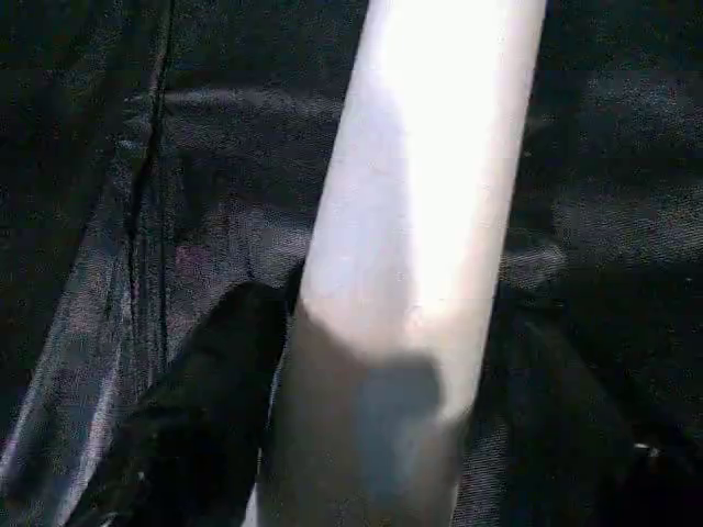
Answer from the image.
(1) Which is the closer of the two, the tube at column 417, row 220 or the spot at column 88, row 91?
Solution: the tube at column 417, row 220
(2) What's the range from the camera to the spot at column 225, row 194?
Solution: 130 millimetres
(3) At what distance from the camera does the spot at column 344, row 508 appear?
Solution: 75 millimetres
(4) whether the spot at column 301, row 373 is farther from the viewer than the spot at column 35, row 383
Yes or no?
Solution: no
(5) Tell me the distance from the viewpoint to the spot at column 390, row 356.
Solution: 75 millimetres
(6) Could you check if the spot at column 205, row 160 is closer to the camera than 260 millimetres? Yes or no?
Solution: yes
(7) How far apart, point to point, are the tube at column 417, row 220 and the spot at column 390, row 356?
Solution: 25 millimetres
